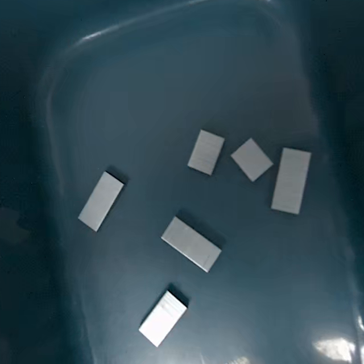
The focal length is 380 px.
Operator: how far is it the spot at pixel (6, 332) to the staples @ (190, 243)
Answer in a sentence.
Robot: The distance of the spot at pixel (6, 332) from the staples @ (190, 243) is about 89 millimetres.
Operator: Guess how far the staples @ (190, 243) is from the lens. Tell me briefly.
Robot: The staples @ (190, 243) appear at a camera distance of 187 millimetres.
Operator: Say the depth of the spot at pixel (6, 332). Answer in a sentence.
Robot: The camera depth at the spot at pixel (6, 332) is 143 millimetres.
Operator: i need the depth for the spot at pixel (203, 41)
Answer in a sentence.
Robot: The range from the camera to the spot at pixel (203, 41) is 192 millimetres.
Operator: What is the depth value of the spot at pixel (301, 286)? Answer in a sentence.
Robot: The spot at pixel (301, 286) lies at roughly 185 millimetres from the camera.
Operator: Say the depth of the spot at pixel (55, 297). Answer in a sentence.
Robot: The distance from the camera to the spot at pixel (55, 297) is 181 millimetres.
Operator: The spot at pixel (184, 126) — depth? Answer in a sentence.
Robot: In this image, the depth of the spot at pixel (184, 126) is roughly 191 millimetres.
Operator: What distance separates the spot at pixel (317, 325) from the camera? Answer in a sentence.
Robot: From the look of it, the spot at pixel (317, 325) is 184 millimetres from the camera.
